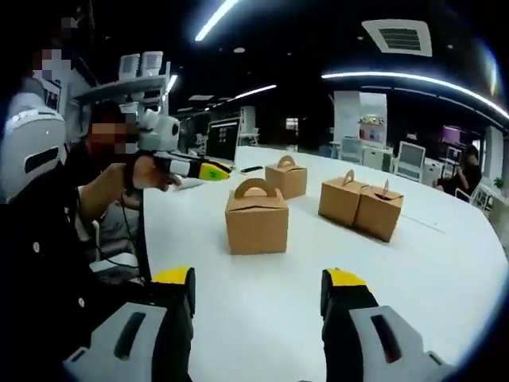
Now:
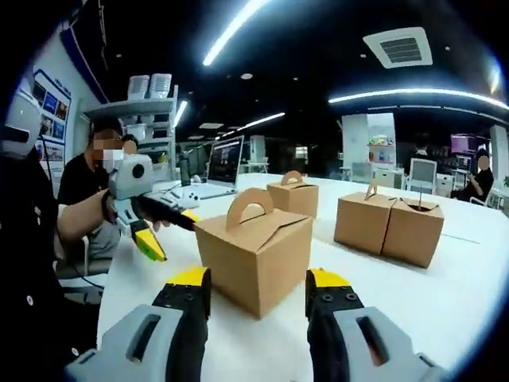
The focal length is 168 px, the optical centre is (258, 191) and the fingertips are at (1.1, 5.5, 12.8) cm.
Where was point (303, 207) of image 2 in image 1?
[295, 186]
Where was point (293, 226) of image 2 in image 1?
[287, 205]
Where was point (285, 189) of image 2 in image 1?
[281, 172]
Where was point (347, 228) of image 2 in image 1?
[328, 206]
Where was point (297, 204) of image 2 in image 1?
[290, 184]
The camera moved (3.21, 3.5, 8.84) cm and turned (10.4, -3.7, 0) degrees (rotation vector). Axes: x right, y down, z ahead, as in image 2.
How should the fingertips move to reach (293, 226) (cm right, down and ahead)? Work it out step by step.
In image 1: (287, 205)
Lens distortion: too large to triangulate
Depth by eye ≈ 15.9 cm
Right of the camera = (x - centre x) × depth / focal length = (293 - 258) × 15.9 / 168 = 3.3 cm
Down from the camera = (y - centre y) × depth / focal length = (226 - 191) × 15.9 / 168 = 3.3 cm
Offset = (right, down, depth) - fingertips = (3.3, 3.3, 15.9) - (1.1, 5.5, 12.8) = (2.2, -2.2, 3.1) cm
If I closed now, would that point be between the fingertips? no
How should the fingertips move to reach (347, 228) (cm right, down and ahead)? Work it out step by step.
In image 1: (328, 206)
Lens distortion: too large to triangulate
Depth by eye ≈ 25.7 cm
Right of the camera ≈ 15.5 cm
Down from the camera ≈ 6.5 cm
Offset = (right, down, depth) - fingertips = (15.5, 6.5, 25.7) - (1.1, 5.5, 12.8) = (14.4, 1.0, 12.9) cm
If I closed now, would that point be between the fingertips? no
